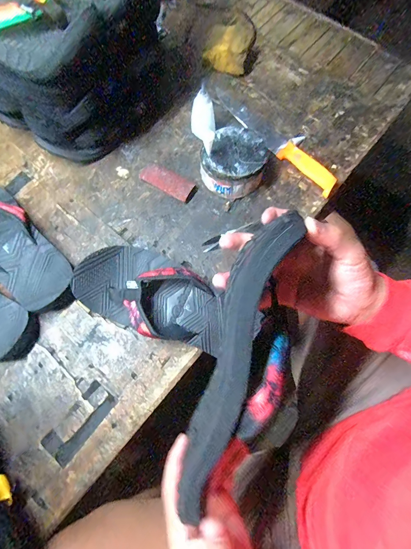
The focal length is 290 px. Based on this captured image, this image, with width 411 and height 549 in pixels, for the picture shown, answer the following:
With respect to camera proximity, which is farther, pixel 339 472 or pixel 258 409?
pixel 339 472

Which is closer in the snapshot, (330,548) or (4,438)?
(330,548)

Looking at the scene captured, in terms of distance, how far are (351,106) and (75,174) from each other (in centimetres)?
52.1

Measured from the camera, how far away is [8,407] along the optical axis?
38.9 centimetres

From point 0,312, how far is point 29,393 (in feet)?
0.405

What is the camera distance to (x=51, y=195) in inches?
19.34

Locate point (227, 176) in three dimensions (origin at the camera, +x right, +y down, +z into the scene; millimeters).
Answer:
(33, -148, 429)

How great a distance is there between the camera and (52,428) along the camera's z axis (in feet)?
1.267

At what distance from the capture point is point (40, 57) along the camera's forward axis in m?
0.344

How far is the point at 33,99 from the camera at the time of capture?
0.402 m

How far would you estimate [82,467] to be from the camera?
0.375 metres

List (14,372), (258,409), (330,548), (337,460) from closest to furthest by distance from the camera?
(258,409), (330,548), (337,460), (14,372)

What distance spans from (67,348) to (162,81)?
480mm

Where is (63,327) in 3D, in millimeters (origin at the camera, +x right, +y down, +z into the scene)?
(-211, 78, 425)

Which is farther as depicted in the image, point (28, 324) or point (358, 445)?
point (28, 324)

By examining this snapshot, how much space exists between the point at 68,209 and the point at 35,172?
104 mm

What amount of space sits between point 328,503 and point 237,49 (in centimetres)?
70.3

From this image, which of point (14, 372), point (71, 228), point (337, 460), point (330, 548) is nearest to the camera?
point (330, 548)

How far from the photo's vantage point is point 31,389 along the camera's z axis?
39.9cm

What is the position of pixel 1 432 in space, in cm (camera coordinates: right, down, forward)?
(-26.6, 20.6, 37.5)

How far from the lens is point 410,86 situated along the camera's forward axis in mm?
540

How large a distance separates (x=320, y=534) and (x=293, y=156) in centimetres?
52.2

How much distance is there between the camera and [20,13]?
1.113ft
